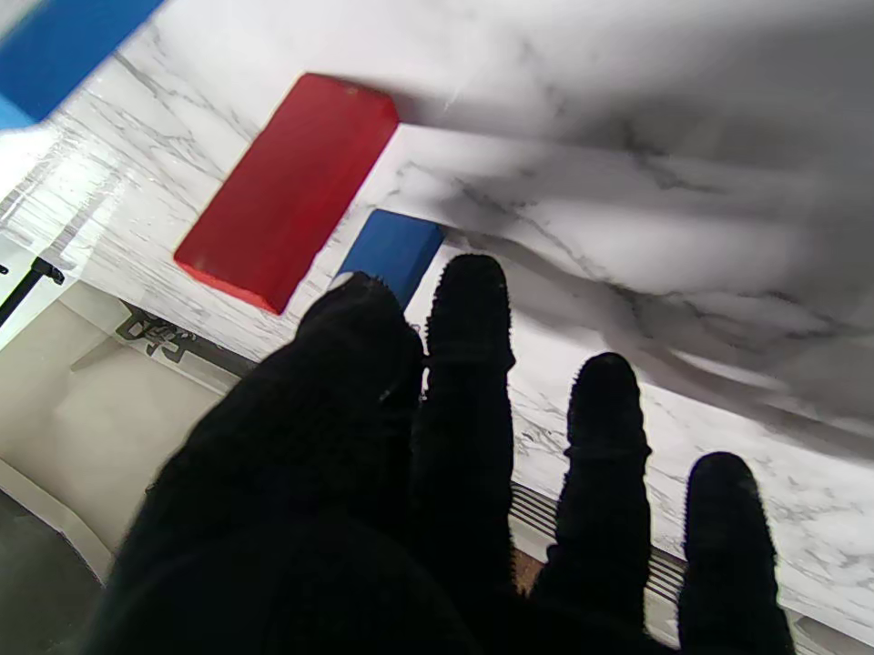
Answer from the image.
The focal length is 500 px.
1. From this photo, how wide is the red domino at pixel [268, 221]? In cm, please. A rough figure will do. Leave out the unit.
2
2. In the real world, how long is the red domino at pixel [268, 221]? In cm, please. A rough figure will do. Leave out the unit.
4
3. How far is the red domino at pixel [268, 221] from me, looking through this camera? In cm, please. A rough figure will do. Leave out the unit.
8
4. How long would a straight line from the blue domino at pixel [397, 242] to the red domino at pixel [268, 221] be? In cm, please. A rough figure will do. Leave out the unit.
4
